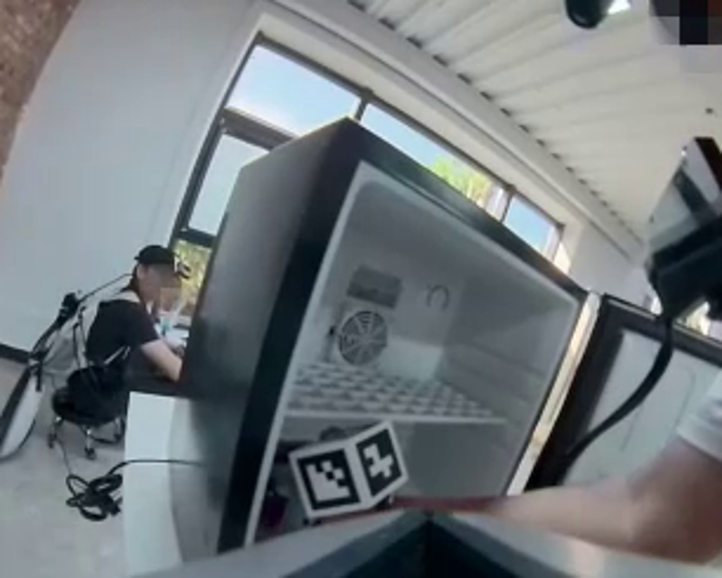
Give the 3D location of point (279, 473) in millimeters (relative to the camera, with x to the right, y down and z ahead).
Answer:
(-88, 184, 330)

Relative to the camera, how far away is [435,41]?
7.158ft

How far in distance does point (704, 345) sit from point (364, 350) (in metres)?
0.47

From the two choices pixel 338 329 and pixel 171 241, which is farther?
pixel 171 241

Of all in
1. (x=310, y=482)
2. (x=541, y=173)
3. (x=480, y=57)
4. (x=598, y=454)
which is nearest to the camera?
(x=310, y=482)

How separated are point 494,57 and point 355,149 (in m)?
2.51

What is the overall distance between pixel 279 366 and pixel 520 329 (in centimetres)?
37.2

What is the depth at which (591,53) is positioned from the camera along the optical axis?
162.1 cm

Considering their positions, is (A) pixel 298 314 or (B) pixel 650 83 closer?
(A) pixel 298 314

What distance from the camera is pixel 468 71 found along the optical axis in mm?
2355

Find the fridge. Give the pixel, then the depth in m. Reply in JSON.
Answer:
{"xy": [369, 338], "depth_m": 0.505}

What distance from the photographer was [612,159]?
2467 millimetres

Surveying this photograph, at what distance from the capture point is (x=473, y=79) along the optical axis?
2.42 meters

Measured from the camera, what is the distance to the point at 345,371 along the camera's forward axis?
0.47 metres

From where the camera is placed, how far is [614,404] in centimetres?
36.0

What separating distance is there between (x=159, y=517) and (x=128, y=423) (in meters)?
0.25

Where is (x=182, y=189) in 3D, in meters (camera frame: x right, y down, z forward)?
(-1.134, -0.643, 2.209)

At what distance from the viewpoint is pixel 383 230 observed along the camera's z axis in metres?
0.41
